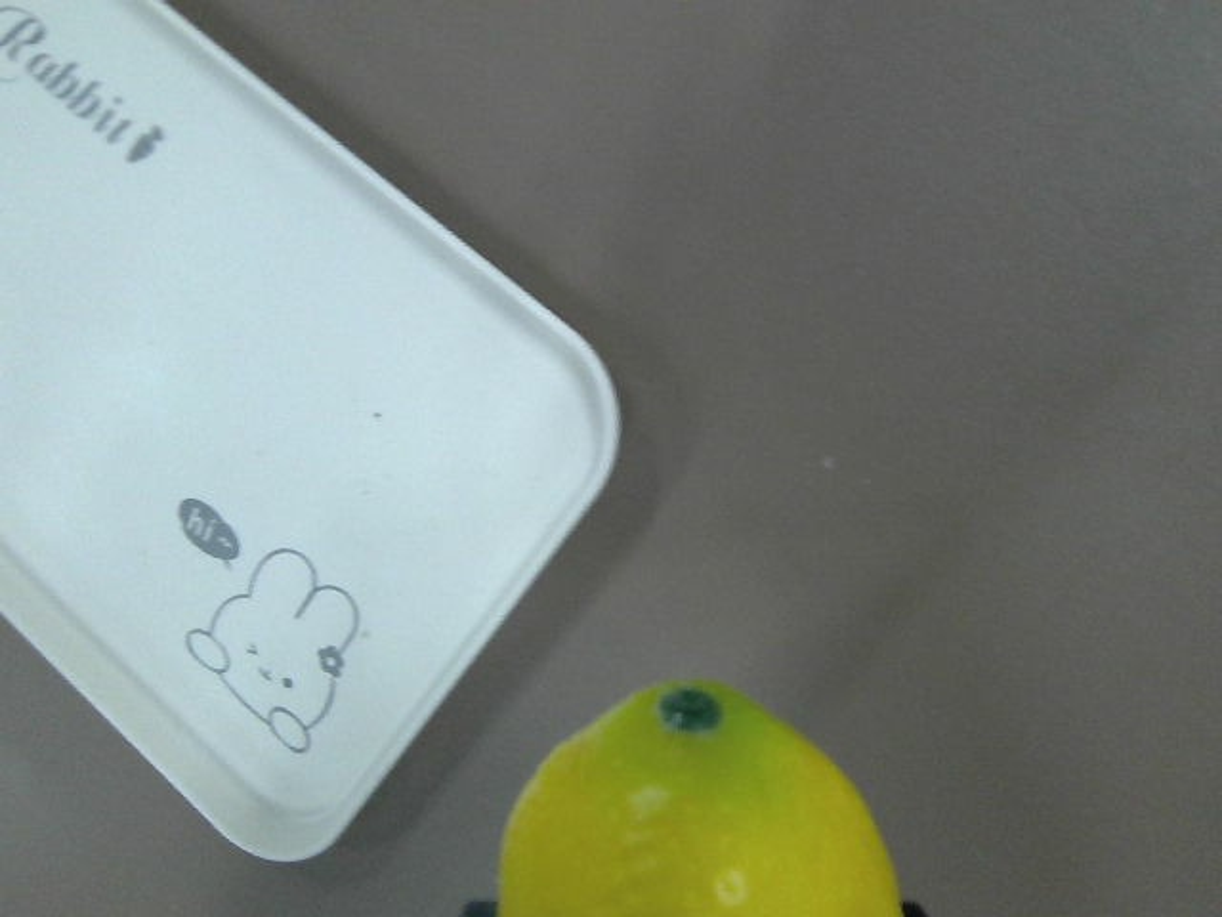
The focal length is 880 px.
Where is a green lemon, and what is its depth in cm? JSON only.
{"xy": [684, 807], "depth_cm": 12.0}
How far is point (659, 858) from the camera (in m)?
0.116
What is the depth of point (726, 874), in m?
0.113
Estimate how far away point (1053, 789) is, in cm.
24.0
